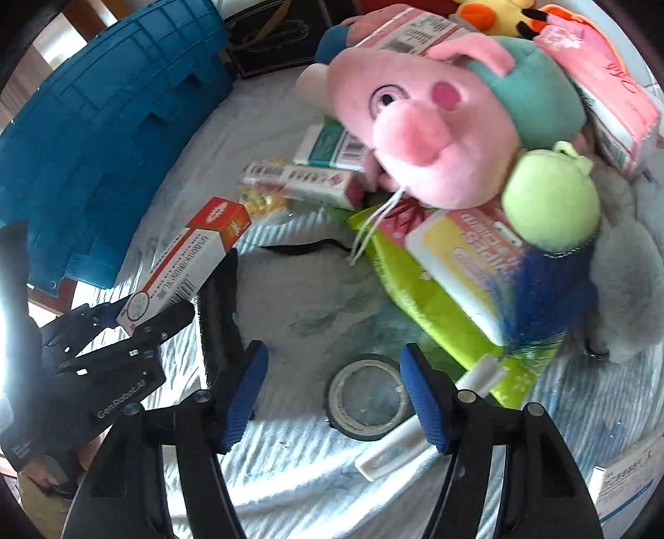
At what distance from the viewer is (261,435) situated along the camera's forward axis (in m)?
0.158

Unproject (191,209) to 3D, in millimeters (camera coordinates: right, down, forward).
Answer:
(-174, -89, 275)

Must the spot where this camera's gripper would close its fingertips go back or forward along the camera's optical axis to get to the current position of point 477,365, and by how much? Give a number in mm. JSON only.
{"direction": "back", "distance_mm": 22}

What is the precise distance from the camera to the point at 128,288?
10.70 inches

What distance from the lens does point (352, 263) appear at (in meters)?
0.185

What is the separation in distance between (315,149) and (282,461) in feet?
0.734

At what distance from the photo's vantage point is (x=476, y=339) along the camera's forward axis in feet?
0.408

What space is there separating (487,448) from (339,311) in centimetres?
13.9

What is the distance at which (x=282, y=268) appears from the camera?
0.203 meters

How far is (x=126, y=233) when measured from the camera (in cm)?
30.1

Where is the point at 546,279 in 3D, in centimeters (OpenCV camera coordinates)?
(11.7, -0.1, 10.2)

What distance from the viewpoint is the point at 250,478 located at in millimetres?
147

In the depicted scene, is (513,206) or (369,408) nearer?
(513,206)

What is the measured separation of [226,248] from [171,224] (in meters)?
0.158

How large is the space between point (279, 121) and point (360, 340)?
0.300 metres

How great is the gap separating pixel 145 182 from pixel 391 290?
401mm

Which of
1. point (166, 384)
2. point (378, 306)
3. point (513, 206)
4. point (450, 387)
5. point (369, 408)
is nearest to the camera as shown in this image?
point (450, 387)

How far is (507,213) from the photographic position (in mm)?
123

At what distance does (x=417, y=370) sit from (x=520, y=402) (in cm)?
8.5

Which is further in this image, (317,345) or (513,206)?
(317,345)

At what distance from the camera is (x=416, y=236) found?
0.154 metres

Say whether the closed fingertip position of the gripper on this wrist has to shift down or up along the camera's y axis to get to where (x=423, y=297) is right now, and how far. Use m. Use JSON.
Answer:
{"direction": "up", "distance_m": 0.027}

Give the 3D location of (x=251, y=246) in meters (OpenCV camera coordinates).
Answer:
(-0.072, -0.031, 0.221)

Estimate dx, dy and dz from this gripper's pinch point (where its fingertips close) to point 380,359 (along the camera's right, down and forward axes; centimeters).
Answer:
(2.8, 1.0, 1.6)

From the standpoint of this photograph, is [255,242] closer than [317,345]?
No

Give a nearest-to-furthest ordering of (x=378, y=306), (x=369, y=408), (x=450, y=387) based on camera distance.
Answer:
(x=450, y=387)
(x=369, y=408)
(x=378, y=306)

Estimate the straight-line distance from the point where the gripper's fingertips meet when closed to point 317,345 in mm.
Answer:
46
